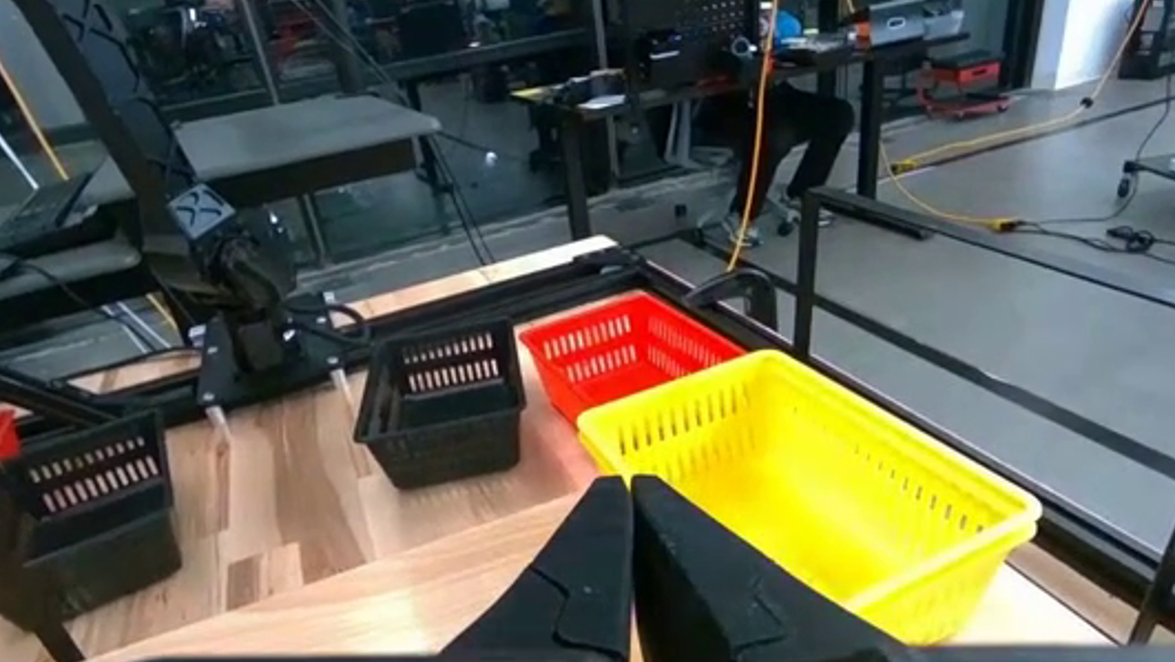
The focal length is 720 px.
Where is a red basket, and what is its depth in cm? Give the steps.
Position in the image: (627, 346)
Endpoints: (543, 378), (691, 319)
Size in pixels = √((691 − 543)² + (378 − 319)²) = 159 px
True size ≈ 12.4 cm
Distance = focal length × true size ÷ size in pixels = 720 × 12.4 ÷ 159 = 56.2 cm
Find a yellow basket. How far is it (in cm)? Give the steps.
Position in the image: (877, 514)
Endpoints: (654, 389), (990, 581)
Size in pixels = √((990 − 654)² + (581 − 389)²) = 387 px
True size ≈ 16.1 cm
Distance = focal length × true size ÷ size in pixels = 720 × 16.1 ÷ 387 = 30.0 cm
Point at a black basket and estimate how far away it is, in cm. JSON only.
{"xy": [80, 492], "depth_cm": 52.1}
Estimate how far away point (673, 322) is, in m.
0.560
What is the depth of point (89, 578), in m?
0.417
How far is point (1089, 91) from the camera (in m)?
4.322
